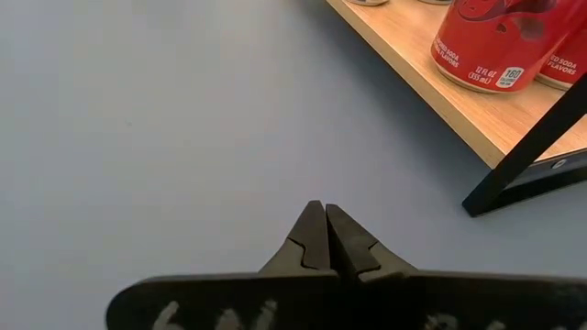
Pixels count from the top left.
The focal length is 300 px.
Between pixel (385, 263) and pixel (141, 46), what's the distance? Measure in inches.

10.4

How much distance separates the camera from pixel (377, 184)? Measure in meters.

0.167

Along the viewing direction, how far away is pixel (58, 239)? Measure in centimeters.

12.4

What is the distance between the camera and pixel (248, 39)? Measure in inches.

10.8

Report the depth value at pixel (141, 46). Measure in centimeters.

24.6

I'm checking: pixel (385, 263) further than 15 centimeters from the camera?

No

